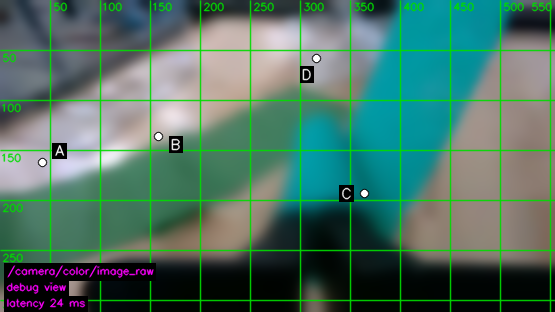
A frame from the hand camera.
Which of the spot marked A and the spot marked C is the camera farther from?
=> the spot marked A
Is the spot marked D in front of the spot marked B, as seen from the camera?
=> no
